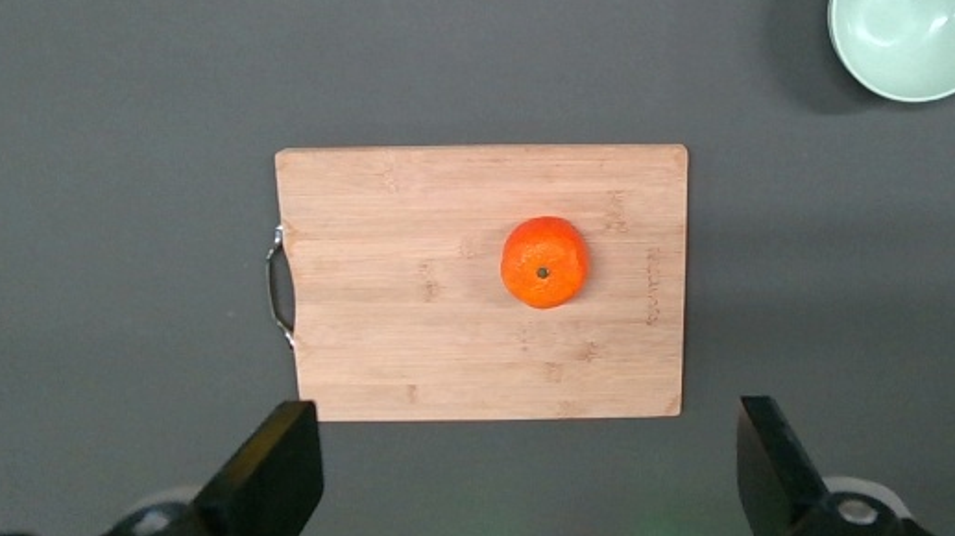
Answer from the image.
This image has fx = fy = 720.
Is the gripper lined up with the orange to within 2 cm?
No.
Looking down the gripper's axis, how far ahead of the tips is the orange? A rough figure will do.
About 37 cm.
